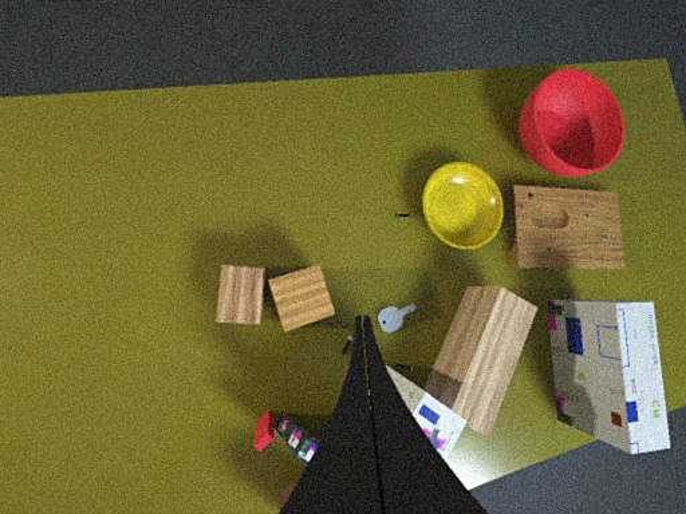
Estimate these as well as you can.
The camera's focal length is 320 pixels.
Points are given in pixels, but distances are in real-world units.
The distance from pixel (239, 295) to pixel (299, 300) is 2.2 in.
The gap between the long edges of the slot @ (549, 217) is 1.1 in.
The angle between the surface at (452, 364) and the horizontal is 90°.
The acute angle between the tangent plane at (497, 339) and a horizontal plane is 0°.
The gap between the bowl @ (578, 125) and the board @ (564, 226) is 0.6 in.
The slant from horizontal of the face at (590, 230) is 0°.
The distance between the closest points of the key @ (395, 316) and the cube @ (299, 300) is 2.3 in.
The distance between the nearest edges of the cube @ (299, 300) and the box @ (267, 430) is 3.4 in.
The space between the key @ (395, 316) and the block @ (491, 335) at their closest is 2.0 in.
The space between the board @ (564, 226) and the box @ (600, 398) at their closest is 1.6 in.
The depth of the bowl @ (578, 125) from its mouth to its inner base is 1.8 in.
